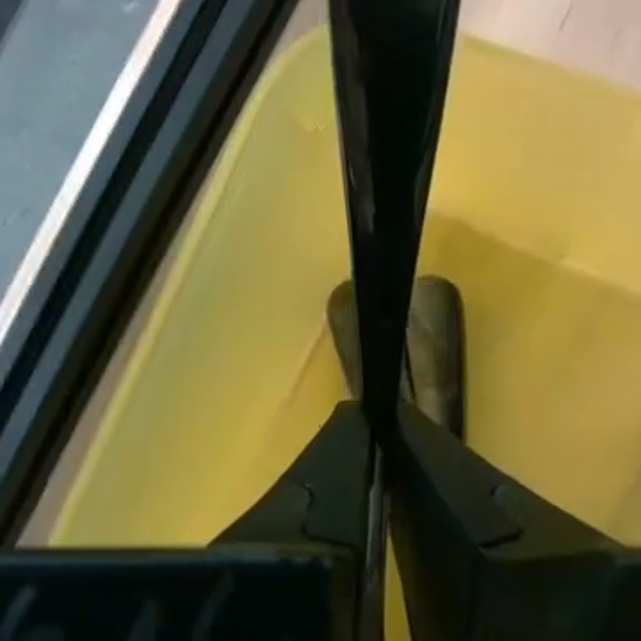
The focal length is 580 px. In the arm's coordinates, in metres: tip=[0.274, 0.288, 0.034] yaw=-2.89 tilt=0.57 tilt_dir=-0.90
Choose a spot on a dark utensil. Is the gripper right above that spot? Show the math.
Dark utensil: at (387, 198)
Where the gripper would land: (403, 425)
Offset right in the picture ≈ 0.008 m (measured parallel to the ground, though from here the point appears left of the landing spot)
Offset up in the picture ≈ 0.028 m
Picture right, in the arm's axes = (cos(yaw), sin(yaw)) = (cos(-2.89), sin(-2.89)) = (-0.969, -0.249)
Picture up, in the arm's axes = (-sin(yaw), cos(yaw)) = (0.249, -0.969)
Move = offset right * picture right + offset up * picture up = 0.008 * (-0.969, -0.249) + 0.028 * (0.249, -0.969) = (-0.001, -0.029) m
New position = tip + move = (0.274, 0.288) + (-0.001, -0.029) = (0.273, 0.259) m
Length of the move = sqrt((-0.001)^2 + (-0.029)^2) = 0.029 m
Lined up (within 0.02 m)? 0.029 >= 0.02, so no
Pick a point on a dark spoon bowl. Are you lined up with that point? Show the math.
Dark spoon bowl: at (437, 348)
Where the gripper would land: (403, 425)
Offset right in the picture ≈ 0.010 m
Offset up in the picture ≈ 0.018 m
Picture right, in the arm's axes = (cos(yaw), sin(yaw)) = (cos(-2.89), sin(-2.89)) = (-0.969, -0.249)
Picture up, in the arm's axes = (-sin(yaw), cos(yaw)) = (0.249, -0.969)
Move = offset right * picture right + offset up * picture up = 0.010 * (-0.969, -0.249) + 0.018 * (0.249, -0.969) = (-0.005, -0.020) m
New position = tip + move = (0.274, 0.288) + (-0.005, -0.020) = (0.269, 0.268) m
Length of the move = sqrt((-0.005)^2 + (-0.020)^2) = 0.021 m
Lined up (within 0.02 m)? 0.021 >= 0.02, so no
